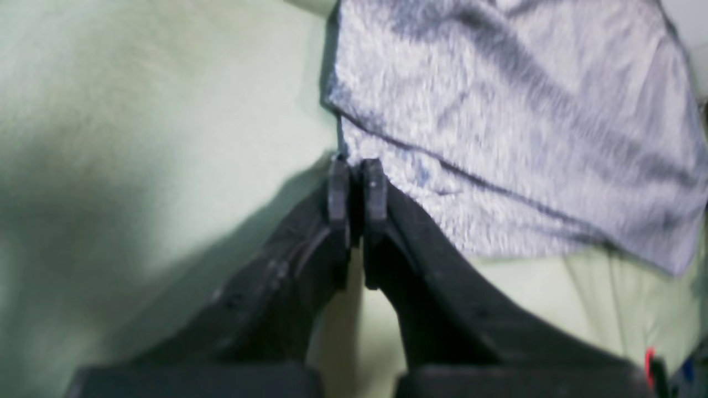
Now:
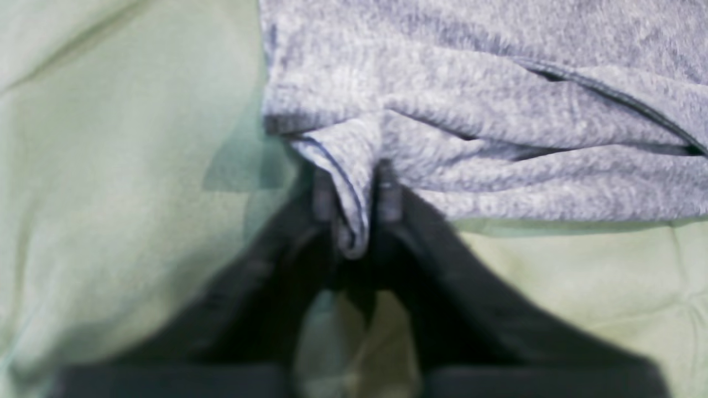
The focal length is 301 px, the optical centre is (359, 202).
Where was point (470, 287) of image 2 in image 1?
on the gripper
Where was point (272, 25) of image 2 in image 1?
out of view
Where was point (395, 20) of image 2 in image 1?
out of view
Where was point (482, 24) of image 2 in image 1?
out of view
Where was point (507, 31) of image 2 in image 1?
out of view
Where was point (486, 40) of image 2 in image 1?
out of view
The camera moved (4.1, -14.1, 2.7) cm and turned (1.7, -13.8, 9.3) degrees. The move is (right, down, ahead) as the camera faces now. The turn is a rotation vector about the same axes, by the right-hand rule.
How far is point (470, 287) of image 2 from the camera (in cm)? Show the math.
Match in image 1: it moves with the camera, so can't triangulate
Depth ≈ 6.1 cm
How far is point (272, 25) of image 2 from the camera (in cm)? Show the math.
Match in image 1: out of view, so can't triangulate
Depth ≈ 12.1 cm
